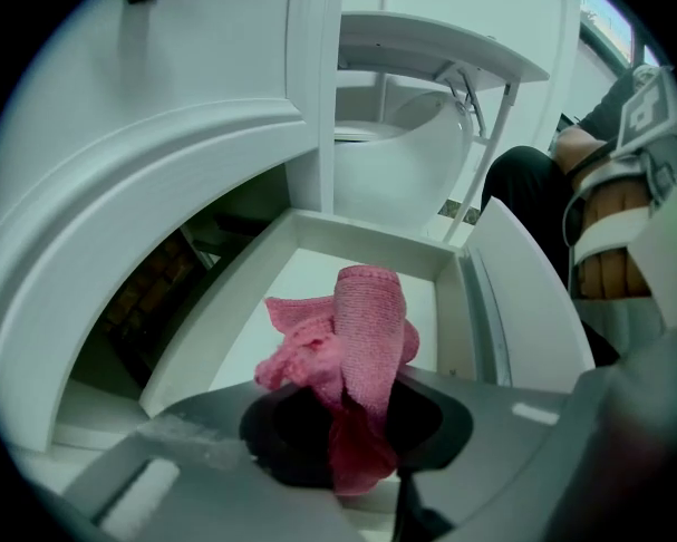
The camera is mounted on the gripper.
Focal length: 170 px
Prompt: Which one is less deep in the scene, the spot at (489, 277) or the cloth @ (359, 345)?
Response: The nearer one is the cloth @ (359, 345).

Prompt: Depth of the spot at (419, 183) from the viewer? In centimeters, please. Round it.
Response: The depth is 48 centimeters.

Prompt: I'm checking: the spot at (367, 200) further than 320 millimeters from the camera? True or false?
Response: True

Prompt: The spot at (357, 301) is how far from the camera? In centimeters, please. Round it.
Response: The spot at (357, 301) sits about 8 centimeters away.

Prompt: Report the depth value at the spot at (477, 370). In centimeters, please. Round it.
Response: 9 centimeters.

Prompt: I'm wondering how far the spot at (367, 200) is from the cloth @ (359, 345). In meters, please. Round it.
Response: Just about 0.53 meters.

